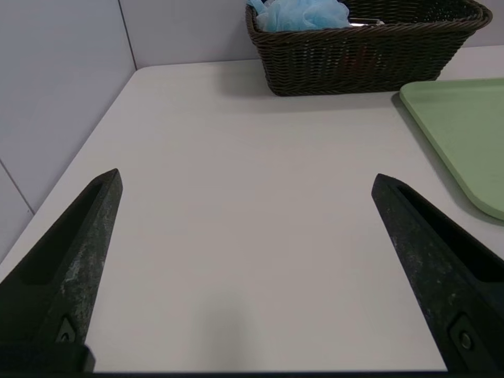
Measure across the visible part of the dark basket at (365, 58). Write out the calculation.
Actual span ≈ 25.3 cm
Edges: (258, 51), (465, 40)
Span in pixels = √((465 − 258)² + (51 − 40)²) = 207 px
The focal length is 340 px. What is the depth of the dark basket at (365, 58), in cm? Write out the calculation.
Distance = focal length × actual span ÷ span in pixels = 340 × 25.3 ÷ 207 = 41.6 cm
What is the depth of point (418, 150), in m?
0.37
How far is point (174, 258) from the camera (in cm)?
29.3
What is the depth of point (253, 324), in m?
0.24
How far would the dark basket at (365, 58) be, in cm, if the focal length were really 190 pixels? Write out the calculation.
Distance = focal length × actual span ÷ span in pixels = 190 × 25.3 ÷ 207 = 23.2 cm
